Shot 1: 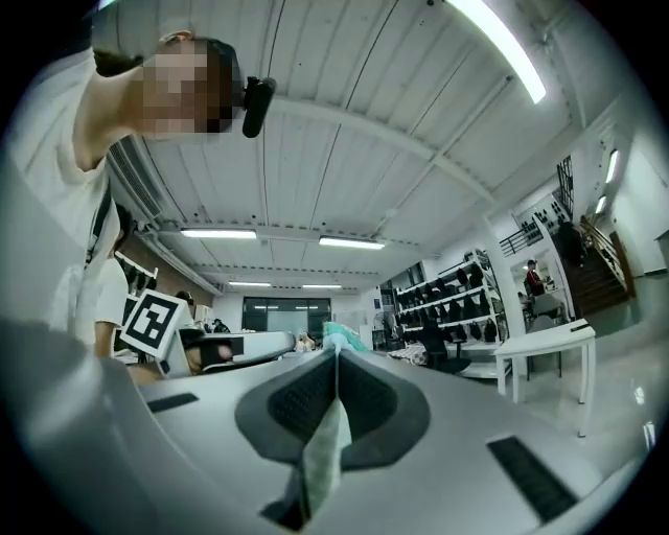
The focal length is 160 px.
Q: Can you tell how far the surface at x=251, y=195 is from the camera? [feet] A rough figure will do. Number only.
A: 6
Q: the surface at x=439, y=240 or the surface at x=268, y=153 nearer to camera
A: surface at x=268, y=153
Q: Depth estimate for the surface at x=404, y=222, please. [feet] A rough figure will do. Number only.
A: 9
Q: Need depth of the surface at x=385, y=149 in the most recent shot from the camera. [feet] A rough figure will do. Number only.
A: 5
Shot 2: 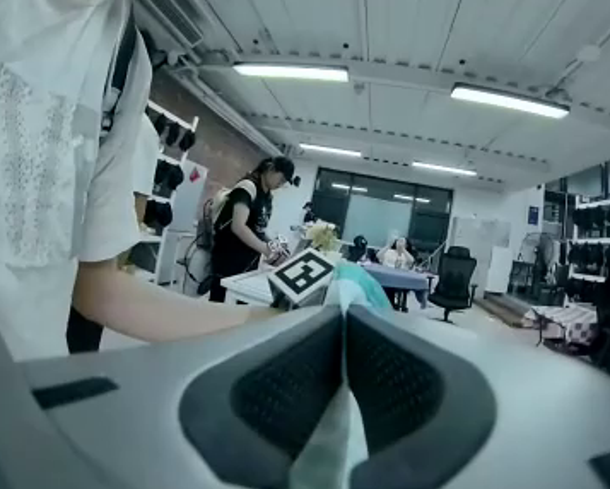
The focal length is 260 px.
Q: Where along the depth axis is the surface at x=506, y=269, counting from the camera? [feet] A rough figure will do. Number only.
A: 15
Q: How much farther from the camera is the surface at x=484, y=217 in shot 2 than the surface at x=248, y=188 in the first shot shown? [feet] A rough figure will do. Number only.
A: 9
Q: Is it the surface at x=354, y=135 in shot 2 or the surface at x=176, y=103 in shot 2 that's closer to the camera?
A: surface at x=176, y=103 in shot 2
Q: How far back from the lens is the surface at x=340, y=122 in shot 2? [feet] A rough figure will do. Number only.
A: 13
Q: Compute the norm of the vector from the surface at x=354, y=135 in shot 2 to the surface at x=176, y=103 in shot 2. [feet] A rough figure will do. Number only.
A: 10
